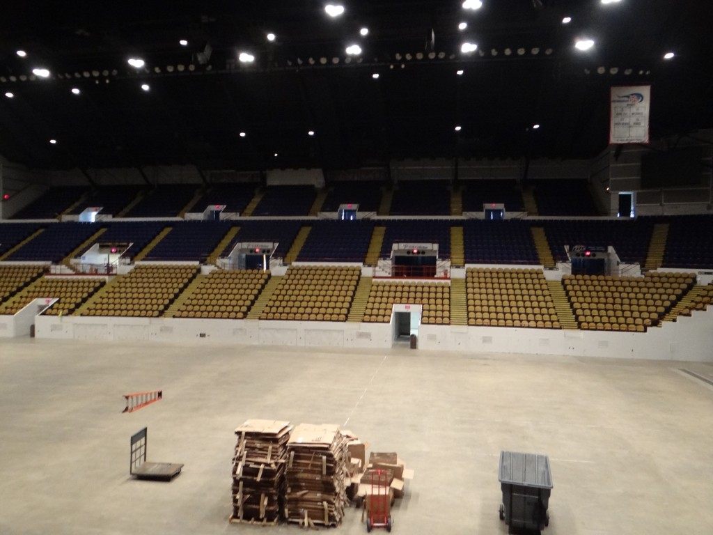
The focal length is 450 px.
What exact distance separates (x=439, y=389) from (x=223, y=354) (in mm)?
9335

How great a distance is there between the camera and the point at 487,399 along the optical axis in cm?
1237

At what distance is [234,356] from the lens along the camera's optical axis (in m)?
18.2

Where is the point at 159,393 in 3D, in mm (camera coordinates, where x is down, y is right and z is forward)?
(3406, -5350, 12320)

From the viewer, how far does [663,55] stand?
17922 mm

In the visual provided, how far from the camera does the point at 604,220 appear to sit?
1078 inches

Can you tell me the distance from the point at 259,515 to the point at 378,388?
722cm

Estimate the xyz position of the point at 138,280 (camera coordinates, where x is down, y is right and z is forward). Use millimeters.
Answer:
(742, -12582, 26203)

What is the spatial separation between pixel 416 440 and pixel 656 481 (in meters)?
4.20

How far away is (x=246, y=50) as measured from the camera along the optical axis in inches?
731

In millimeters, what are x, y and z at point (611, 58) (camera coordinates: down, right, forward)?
(-8479, 10341, 18422)

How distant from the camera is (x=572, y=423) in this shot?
34.5 feet

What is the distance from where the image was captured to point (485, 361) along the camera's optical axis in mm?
17594

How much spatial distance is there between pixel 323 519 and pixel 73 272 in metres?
27.4

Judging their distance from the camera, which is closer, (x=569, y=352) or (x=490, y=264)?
(x=569, y=352)

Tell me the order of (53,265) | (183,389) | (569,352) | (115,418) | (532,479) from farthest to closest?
(53,265) > (569,352) > (183,389) > (115,418) > (532,479)

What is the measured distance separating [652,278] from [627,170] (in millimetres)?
8717

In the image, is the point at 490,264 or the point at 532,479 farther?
the point at 490,264

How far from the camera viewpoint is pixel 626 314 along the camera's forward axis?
19.5 meters

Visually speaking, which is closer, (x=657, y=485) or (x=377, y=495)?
(x=377, y=495)

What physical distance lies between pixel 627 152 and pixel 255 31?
881 inches

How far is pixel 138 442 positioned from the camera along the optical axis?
29.0ft

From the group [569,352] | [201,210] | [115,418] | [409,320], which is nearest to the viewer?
[115,418]
